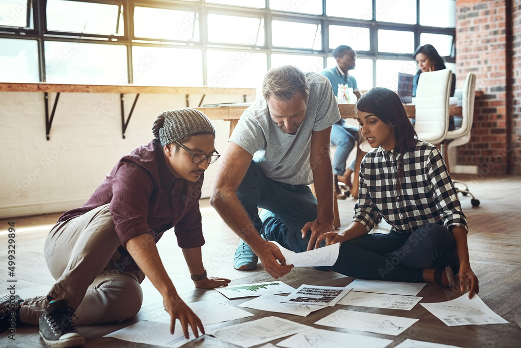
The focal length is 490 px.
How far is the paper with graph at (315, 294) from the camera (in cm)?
174.5
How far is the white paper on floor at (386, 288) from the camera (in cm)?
182.8
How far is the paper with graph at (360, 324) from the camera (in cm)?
145.5
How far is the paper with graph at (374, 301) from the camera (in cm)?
166.2
